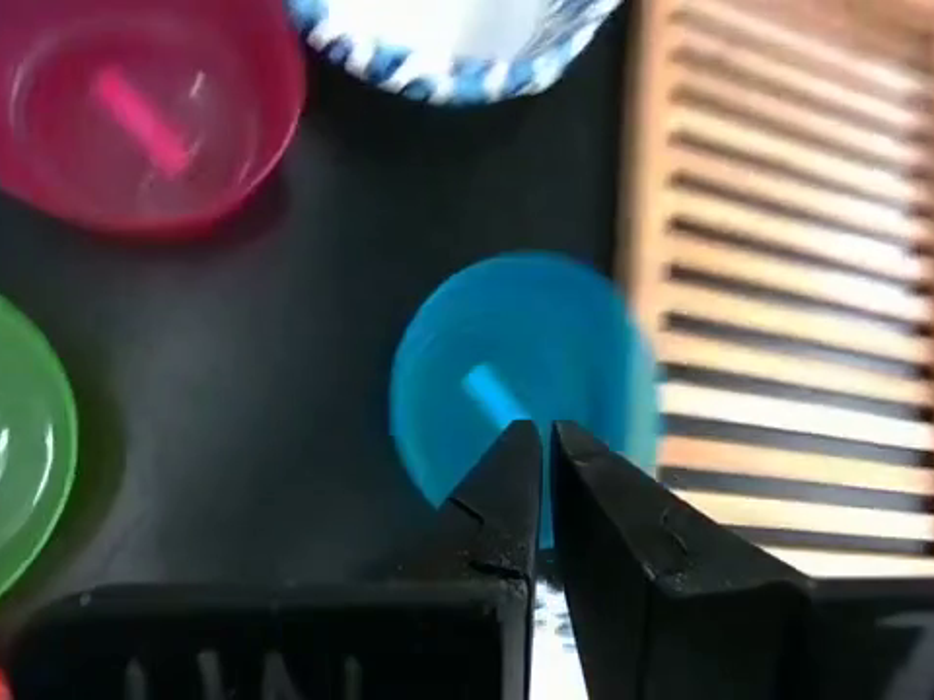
The cyan bowl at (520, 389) lies at roughly 0.29 m from the camera.
